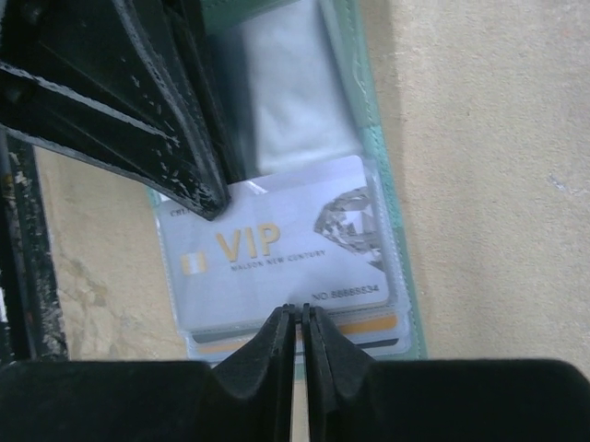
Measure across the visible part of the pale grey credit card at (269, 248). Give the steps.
True span ≈ 8.5 cm
Edge pixels: (169, 267), (377, 228)
Span in pixels = √((377 − 169)² + (267 − 228)²) = 212 px
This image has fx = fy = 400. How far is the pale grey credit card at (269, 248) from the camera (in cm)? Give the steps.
Depth = focal length × true span ÷ span in pixels = 400 × 8.5 ÷ 212 = 16.0 cm
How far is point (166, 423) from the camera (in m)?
0.031
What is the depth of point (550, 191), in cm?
14.9
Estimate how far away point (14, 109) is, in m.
0.123
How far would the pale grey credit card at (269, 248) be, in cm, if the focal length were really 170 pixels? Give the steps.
Depth = focal length × true span ÷ span in pixels = 170 × 8.5 ÷ 212 = 6.8 cm
